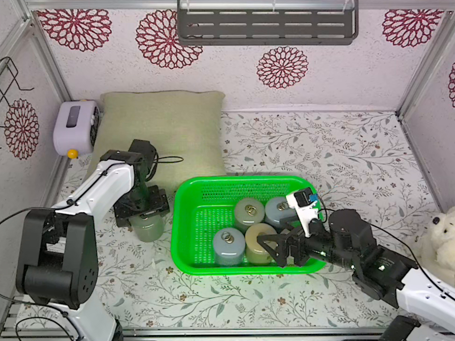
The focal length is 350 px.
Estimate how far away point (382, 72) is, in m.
1.17
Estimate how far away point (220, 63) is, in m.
1.14
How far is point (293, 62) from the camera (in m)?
1.14
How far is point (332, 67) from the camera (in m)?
1.16
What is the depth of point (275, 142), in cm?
116.4
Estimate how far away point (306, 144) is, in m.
1.16
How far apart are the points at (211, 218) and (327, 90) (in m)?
0.62
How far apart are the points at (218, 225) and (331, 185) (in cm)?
36.7
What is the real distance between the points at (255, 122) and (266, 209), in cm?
40.2
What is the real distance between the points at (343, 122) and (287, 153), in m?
0.26
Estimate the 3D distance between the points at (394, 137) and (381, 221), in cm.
34.1
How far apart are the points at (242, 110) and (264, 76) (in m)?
0.16
